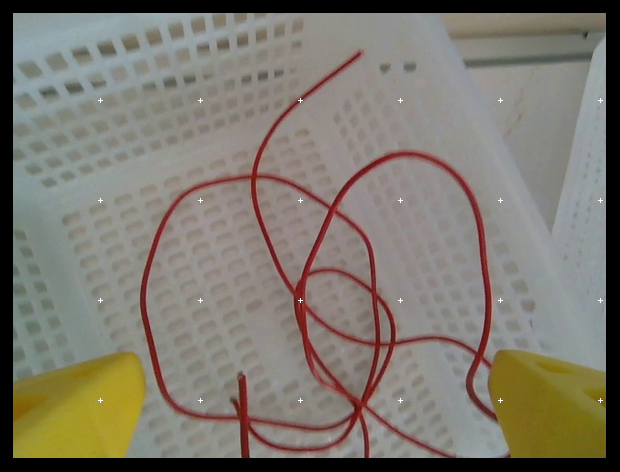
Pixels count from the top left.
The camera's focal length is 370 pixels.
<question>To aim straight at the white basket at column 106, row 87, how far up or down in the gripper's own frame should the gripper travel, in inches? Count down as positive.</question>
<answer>-2.4</answer>
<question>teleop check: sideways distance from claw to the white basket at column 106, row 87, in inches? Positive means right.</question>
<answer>-4.0</answer>
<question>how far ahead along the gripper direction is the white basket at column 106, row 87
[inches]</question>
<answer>4.8</answer>
